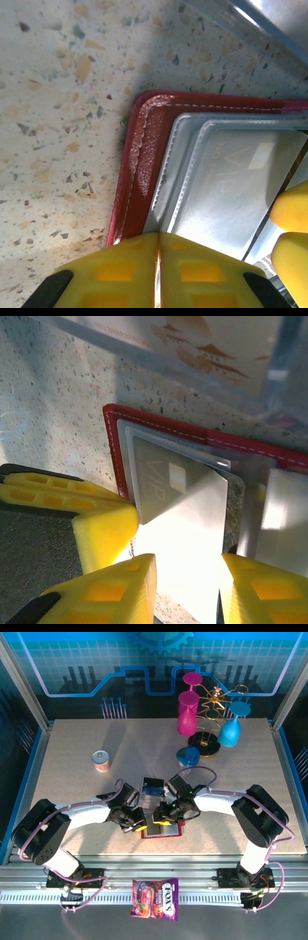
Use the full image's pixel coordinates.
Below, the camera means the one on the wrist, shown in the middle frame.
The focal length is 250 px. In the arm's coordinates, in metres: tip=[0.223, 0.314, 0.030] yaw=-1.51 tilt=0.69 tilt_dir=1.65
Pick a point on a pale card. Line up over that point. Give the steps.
Pale card: pixel (184, 515)
Where the gripper would land: (207, 546)
Error right in the image ≈ -0.011 m
Error up in the image ≈ 0.010 m
Image right, in the arm's axes = (cos(yaw), sin(yaw)) = (cos(-1.51), sin(-1.51)) = (0.061, -0.998)
Image up, in the arm's axes = (-sin(yaw), cos(yaw)) = (0.998, 0.061)
Move = error right × image right + error up × image up = -0.011 × (0.061, -0.998) + 0.010 × (0.998, 0.061) = (0.009, 0.012) m
Goal = tip + move = (0.223, 0.314) + (0.009, 0.012) = (0.232, 0.326) m
Distance to move = √(0.009² + 0.012²) = 0.015 m
Lined up already (within 0.02 m)? 0.015 < 0.02, so yes
